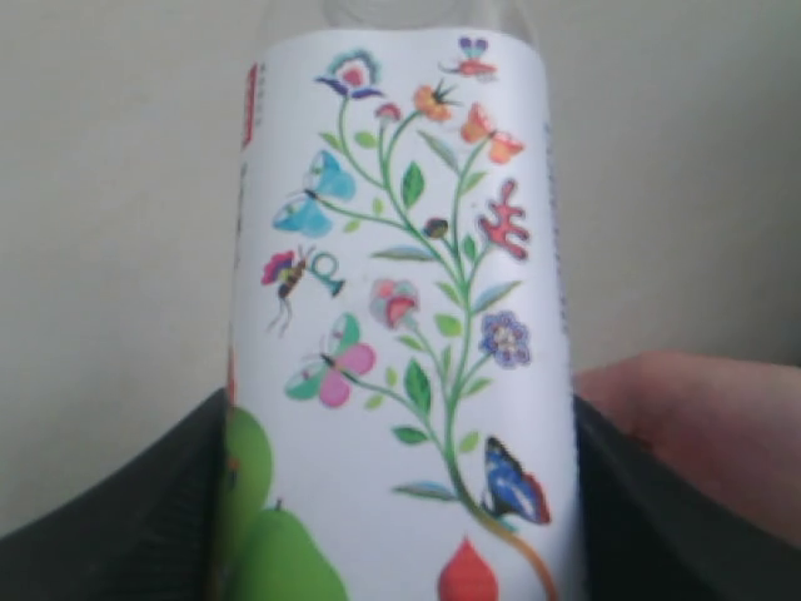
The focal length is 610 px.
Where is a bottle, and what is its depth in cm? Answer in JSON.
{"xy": [402, 466], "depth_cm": 8.4}
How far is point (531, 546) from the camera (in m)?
0.083
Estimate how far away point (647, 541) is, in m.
0.076
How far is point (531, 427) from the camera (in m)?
0.088
